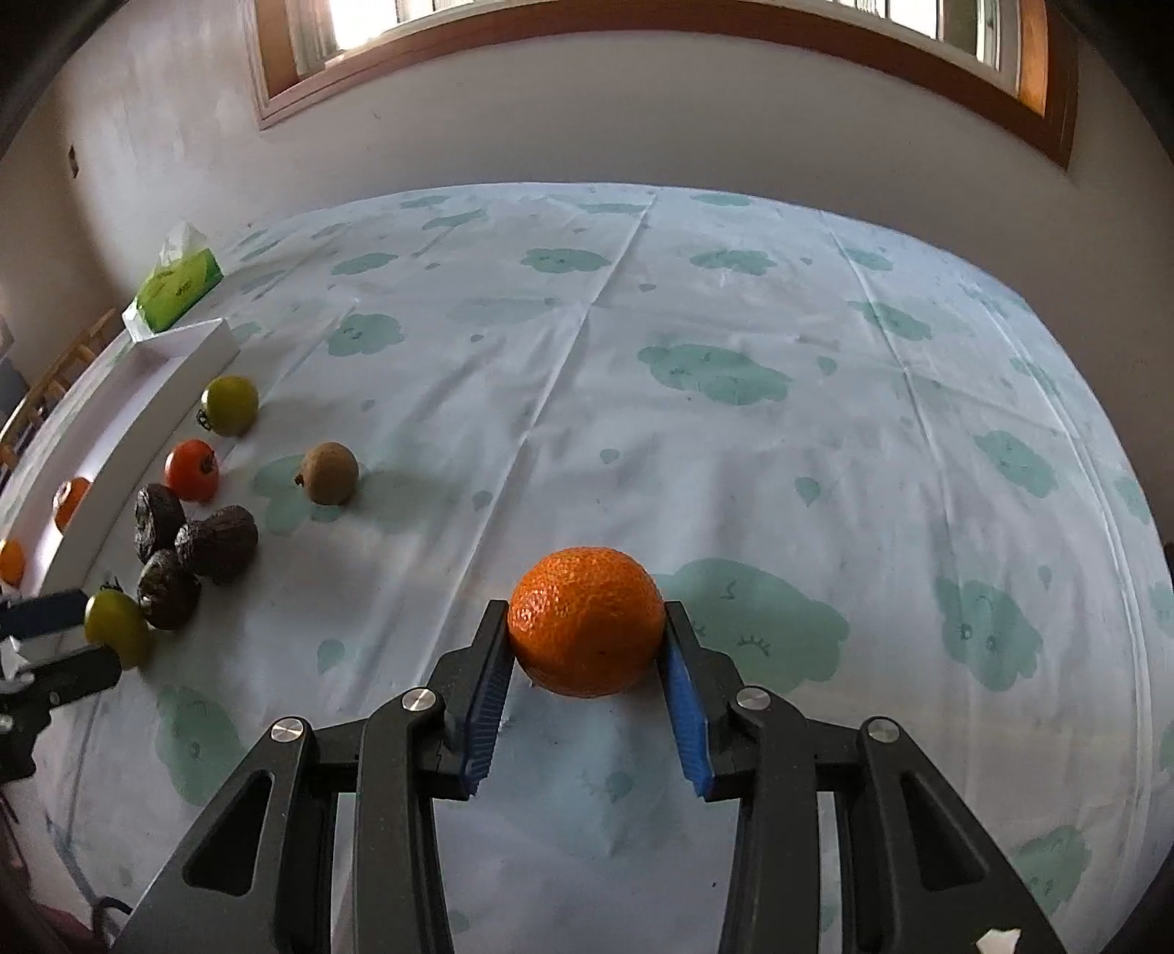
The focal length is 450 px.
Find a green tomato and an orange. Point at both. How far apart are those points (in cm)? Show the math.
Green tomato: at (230, 402), depth ≈ 17.9 cm
Orange: at (585, 621), depth ≈ 9.5 cm
Gap in the image plane ≈ 20.1 cm
Depth gap = 17.9 - 9.5 = 8.4 cm
Total distance = √(gap in the image plane² + depth gap²) = √(20.1² + 8.4²) = 21.8 cm
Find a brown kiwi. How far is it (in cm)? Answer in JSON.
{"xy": [328, 475], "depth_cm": 15.0}
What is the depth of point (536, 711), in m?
0.116
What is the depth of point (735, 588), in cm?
13.5
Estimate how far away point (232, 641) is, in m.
0.127
